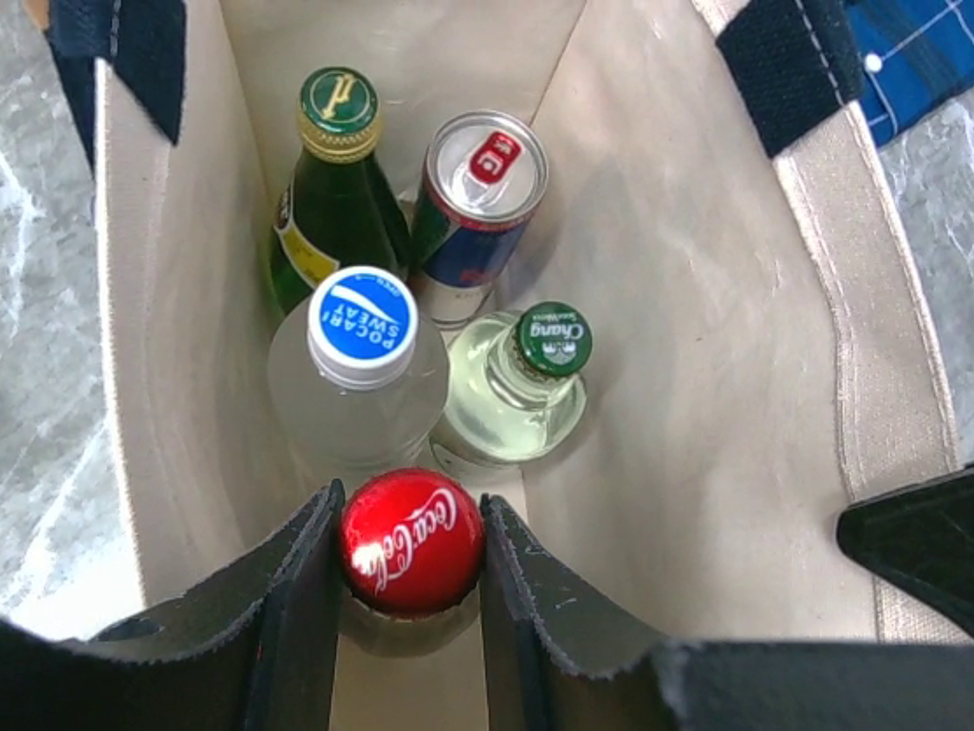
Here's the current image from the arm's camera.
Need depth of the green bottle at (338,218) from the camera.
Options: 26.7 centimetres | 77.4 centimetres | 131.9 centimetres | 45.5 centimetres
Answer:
26.7 centimetres
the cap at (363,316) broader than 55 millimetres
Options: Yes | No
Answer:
No
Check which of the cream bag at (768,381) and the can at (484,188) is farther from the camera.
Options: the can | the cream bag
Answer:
the can
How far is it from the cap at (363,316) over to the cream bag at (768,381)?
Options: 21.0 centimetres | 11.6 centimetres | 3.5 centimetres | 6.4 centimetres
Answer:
11.6 centimetres
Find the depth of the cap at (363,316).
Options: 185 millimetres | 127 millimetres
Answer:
185 millimetres
